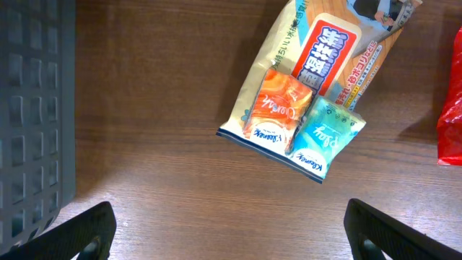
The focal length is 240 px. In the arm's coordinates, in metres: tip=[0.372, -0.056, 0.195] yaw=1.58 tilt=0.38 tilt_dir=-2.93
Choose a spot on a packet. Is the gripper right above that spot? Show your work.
Packet: at (333, 125)
Where the gripper would land: (243, 146)
Error right in the picture ~ 0.088 m
Error up in the picture ~ 0.028 m
Picture right, in the arm's axes = (cos(yaw), sin(yaw)) = (cos(1.58), sin(1.58)) = (-0.009, 1.000)
Picture up, in the arm's axes = (-sin(yaw), cos(yaw)) = (-1.000, -0.009)
Move = error right * picture right + error up * picture up = 0.088 * (-0.009, 1.000) + 0.028 * (-1.000, -0.009) = (-0.029, 0.088) m
Target = tip + move = (0.372, -0.056) + (-0.029, 0.088) = (0.343, 0.032) m
Distance to move = sqrt((-0.029)**2 + 0.088**2) = 0.093 m
Lined up (within 0.02 m)? 0.093 >= 0.02, so no
